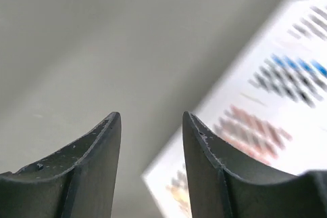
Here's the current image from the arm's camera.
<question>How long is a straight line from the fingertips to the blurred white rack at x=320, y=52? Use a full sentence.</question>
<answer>Right now, the blurred white rack at x=320, y=52 is 221 mm from the gripper tips.</answer>
